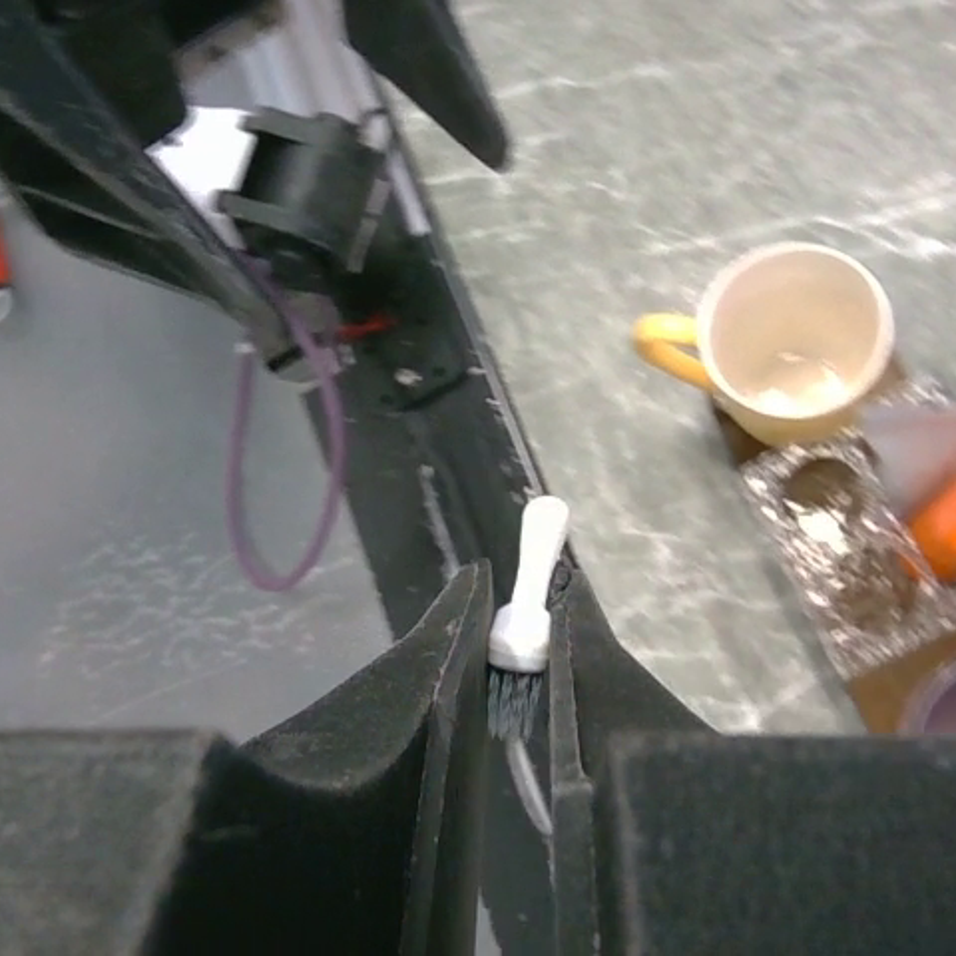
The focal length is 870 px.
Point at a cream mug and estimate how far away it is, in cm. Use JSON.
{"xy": [785, 333], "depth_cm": 44.6}
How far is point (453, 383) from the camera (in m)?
0.562
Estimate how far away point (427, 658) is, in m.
0.099
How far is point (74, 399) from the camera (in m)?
0.660
